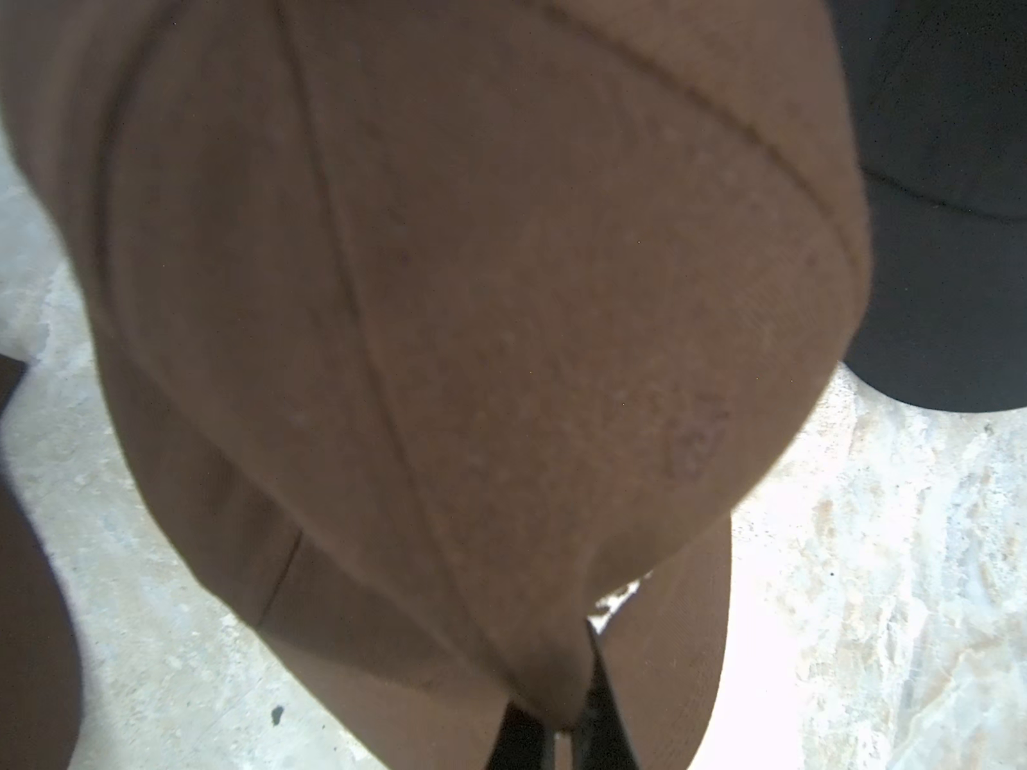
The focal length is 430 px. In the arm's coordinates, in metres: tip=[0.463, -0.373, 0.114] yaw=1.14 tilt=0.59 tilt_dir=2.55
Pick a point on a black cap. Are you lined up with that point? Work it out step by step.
Black cap: at (984, 86)
Going straight down, the gripper lands at: (540, 540)
Gap right in the image ~ 0.165 m
Gap up in the image ~ 0.163 m
Image right, in the arm's axes = (cos(yaw), sin(yaw)) = (cos(1.14), sin(1.14)) = (0.418, 0.909)
Image up, in the arm's axes = (-sin(yaw), cos(yaw)) = (-0.909, 0.418)
Move = gap right * image right + gap up * image up = 0.165 * (0.418, 0.909) + 0.163 * (-0.909, 0.418) = (-0.079, 0.218) m
New position = tip + move = (0.463, -0.373) + (-0.079, 0.218) = (0.384, -0.155) m
Length of the move = sqrt((-0.079)**2 + 0.218**2) = 0.232 m
Lined up (within 0.02 m)? 0.232 >= 0.02, so no
